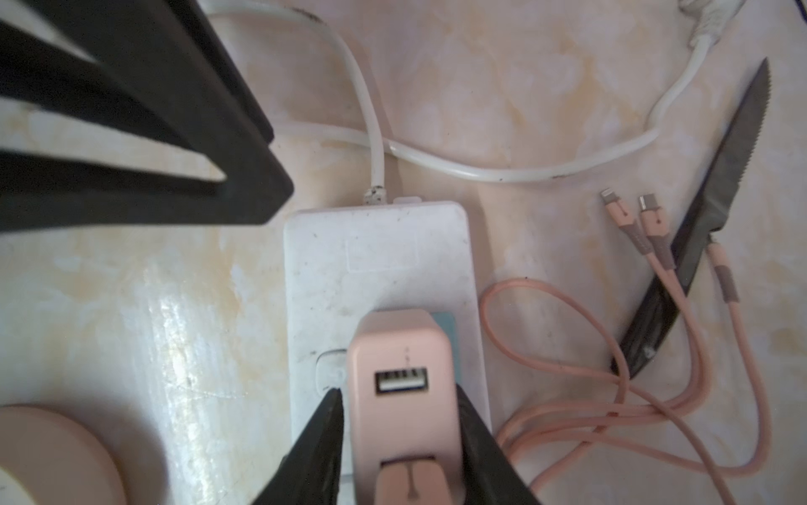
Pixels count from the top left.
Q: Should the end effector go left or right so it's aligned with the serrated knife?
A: Right.
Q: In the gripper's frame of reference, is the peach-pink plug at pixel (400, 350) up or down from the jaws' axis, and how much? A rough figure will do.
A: Up 3 centimetres.
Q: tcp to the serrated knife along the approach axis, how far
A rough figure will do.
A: Approx. 10 centimetres.
